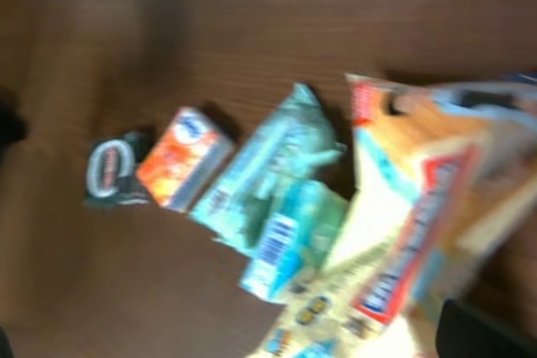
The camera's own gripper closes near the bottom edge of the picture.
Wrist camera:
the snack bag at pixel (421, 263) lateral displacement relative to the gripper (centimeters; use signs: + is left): -8.4
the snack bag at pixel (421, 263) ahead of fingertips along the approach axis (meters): 0.069
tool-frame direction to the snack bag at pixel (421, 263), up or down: down
